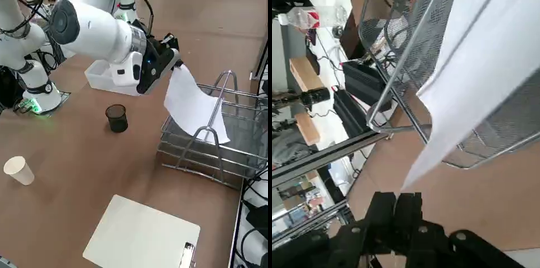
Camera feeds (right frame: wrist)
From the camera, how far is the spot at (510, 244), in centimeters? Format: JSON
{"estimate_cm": 59.0}
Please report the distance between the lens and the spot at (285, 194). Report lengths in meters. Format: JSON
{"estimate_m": 3.729}
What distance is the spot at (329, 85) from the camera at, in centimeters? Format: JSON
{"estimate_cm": 126.4}
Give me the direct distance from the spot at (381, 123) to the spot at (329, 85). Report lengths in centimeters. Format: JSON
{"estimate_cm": 51.7}
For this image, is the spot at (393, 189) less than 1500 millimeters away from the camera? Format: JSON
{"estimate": true}
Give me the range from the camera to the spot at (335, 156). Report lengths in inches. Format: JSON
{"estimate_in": 30.4}
